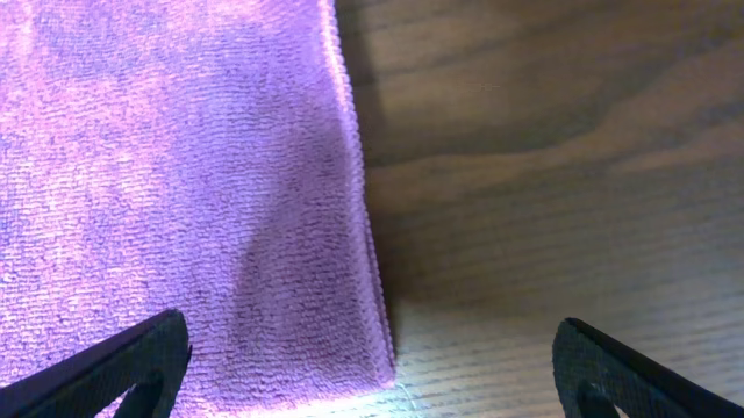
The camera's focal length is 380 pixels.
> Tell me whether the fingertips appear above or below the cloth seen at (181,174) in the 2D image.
below
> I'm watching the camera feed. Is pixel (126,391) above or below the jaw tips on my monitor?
below
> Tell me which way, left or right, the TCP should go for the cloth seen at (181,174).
left
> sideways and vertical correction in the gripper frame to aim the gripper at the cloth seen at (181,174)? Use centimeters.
6.5 cm left, then 2.7 cm up
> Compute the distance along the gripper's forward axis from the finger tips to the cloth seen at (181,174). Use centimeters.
5.2 cm
